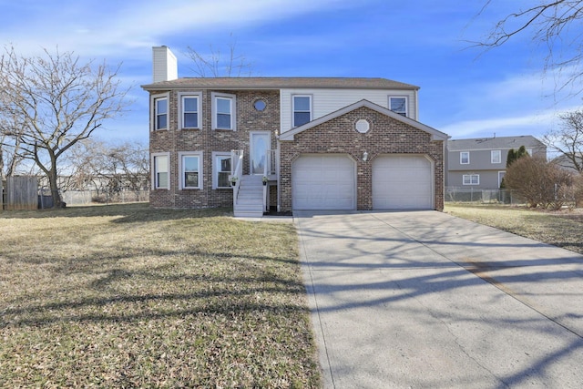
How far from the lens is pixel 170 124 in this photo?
49.5 ft

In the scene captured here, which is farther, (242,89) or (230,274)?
(242,89)

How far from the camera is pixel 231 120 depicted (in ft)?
50.3

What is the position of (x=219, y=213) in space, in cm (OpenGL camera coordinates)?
(-258, -69, -1199)

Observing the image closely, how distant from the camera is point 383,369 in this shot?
2.80 m

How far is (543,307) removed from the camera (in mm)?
3938

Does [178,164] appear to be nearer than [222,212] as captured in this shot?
No

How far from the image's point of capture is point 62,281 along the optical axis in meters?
4.70

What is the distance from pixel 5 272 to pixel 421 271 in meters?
6.55

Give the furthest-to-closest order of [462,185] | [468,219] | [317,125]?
[462,185], [317,125], [468,219]

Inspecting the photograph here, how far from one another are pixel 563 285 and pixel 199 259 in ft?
18.1

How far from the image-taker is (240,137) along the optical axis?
15336mm

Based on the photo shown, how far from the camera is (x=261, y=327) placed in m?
3.44

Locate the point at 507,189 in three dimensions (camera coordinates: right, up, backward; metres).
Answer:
(14.16, 0.30, -21.77)

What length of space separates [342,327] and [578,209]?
18.9m

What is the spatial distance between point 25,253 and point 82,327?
4313mm

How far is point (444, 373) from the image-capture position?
272 cm

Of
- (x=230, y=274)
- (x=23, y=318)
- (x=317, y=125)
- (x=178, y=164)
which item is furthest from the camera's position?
(x=178, y=164)

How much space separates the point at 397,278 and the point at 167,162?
12852 millimetres

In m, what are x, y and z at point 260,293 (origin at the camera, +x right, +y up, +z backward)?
(-0.40, -1.28, -4.29)

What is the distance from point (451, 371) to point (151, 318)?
296 cm

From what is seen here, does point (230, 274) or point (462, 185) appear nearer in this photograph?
point (230, 274)

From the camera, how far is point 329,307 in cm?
402
